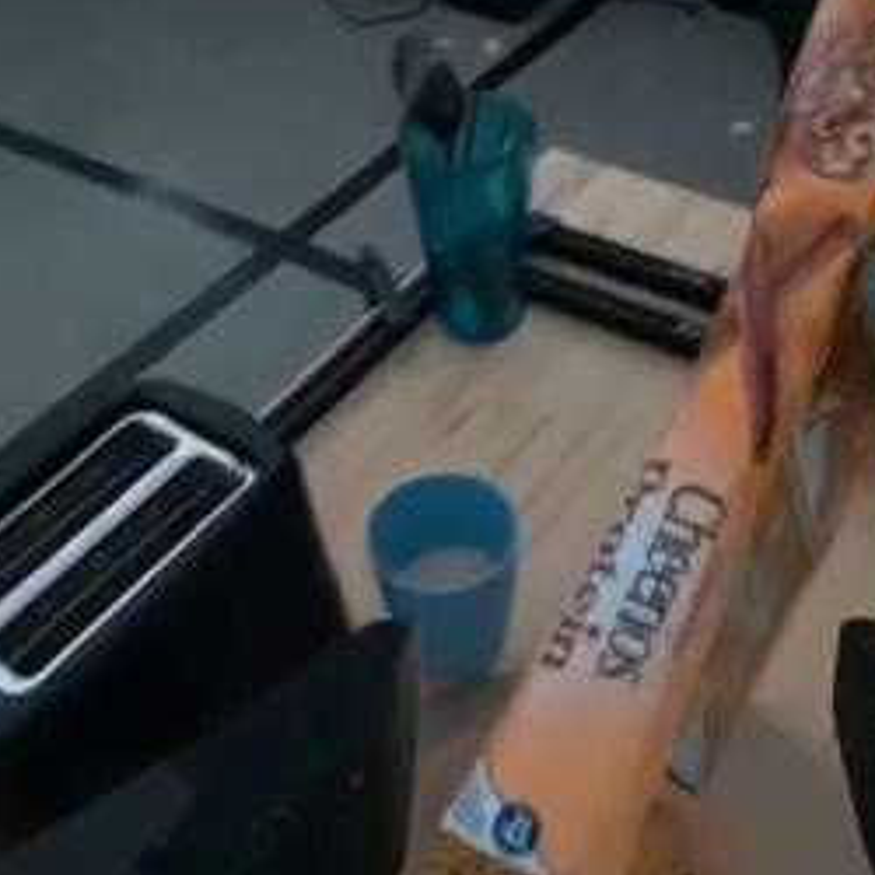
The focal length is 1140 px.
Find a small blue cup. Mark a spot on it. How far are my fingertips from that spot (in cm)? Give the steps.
Where the fingertips would meet: at (644, 682), depth ≈ 11.0 cm
Small blue cup: at (442, 523), depth ≈ 60.6 cm
Ahead = object depth - fingertip depth = 60.6 - 11.0 = 49.6 cm
Right of the fingertips ≈ -6.2 cm
Down from the fingertips ≈ 0.2 cm
Distance = sqrt(ahead^2 + right^2 + down^2) = sqrt(49.6^2 + (-6.2)^2 + 0.2^2) = 50.0 cm
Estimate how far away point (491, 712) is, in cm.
61.9
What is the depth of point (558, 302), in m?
0.85
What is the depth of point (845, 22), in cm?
36.7
